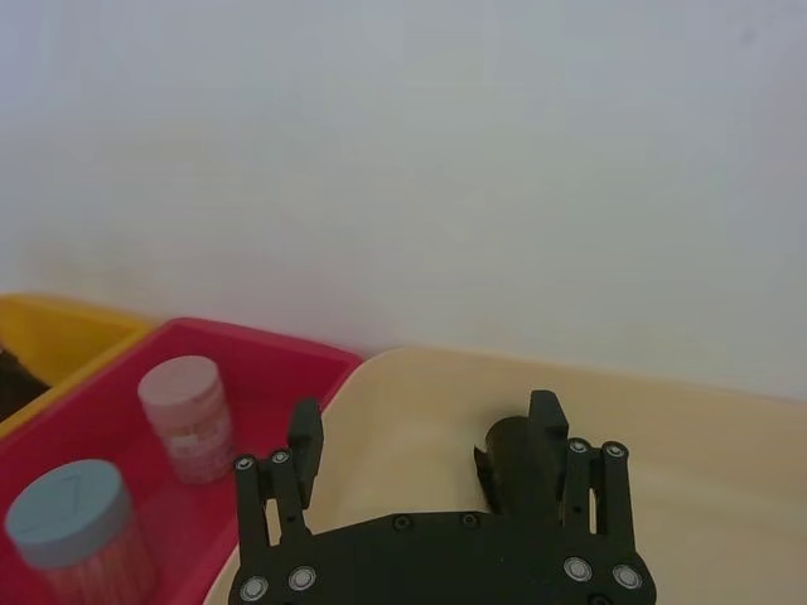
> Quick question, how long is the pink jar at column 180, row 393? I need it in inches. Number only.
3.5
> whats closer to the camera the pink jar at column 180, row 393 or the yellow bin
pink jar
